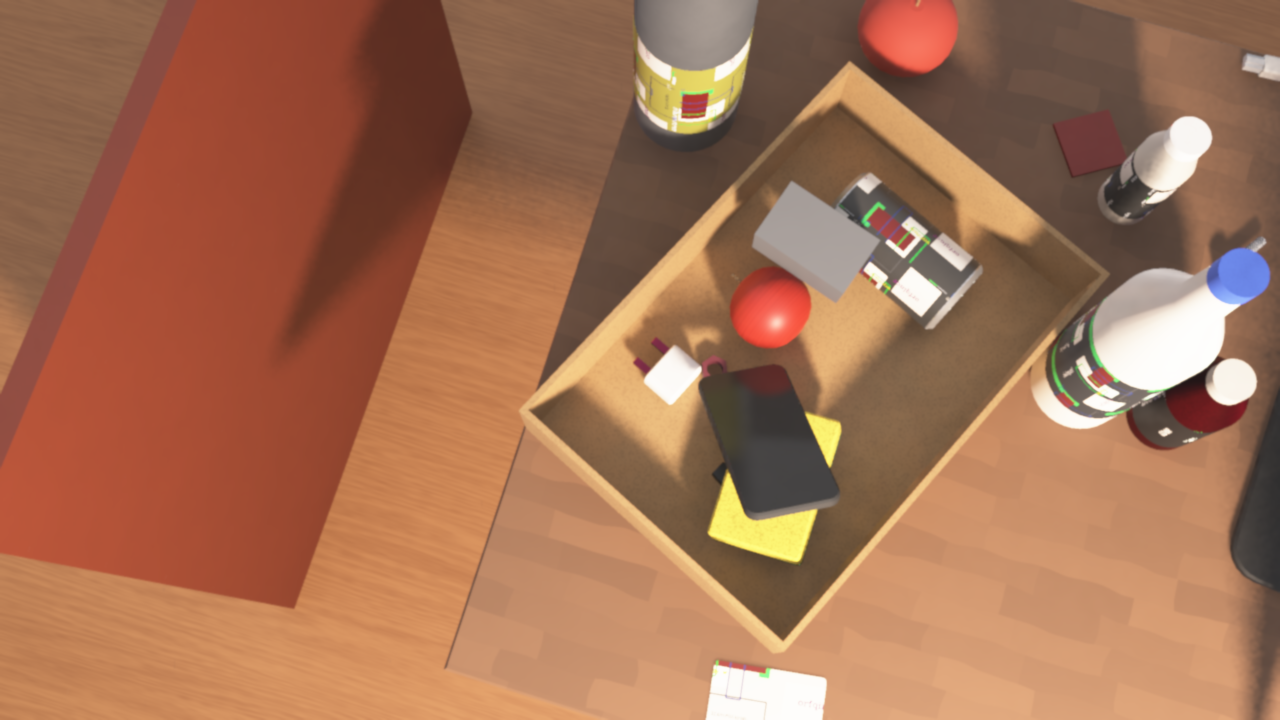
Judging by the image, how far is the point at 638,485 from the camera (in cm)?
105.4

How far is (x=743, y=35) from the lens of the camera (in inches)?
37.38

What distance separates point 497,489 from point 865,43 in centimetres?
86.0

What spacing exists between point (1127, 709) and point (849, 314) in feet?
1.213

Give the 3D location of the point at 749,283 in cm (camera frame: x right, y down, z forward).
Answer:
(8.4, -5.9, 103.4)

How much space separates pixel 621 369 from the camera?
3.526ft

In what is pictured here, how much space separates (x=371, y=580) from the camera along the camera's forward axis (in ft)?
5.636

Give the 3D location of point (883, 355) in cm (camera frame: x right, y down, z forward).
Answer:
(19.6, -0.4, 107.9)

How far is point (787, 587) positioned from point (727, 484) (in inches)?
3.84

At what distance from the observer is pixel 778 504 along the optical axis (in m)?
0.939

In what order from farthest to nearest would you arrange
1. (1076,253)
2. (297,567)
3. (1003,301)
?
(297,567), (1003,301), (1076,253)

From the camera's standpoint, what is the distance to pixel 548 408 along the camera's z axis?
41.46 inches

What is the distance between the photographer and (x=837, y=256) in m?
0.983

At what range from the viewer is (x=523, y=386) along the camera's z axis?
1777 mm

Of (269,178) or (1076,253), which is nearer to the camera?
(1076,253)

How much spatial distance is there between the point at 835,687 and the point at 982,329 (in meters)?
0.309

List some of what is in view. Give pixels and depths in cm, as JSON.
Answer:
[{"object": "tile", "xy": [1090, 143], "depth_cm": 112.0}, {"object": "plug", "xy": [1263, 66], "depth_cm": 113.0}]

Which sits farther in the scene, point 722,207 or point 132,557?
point 132,557
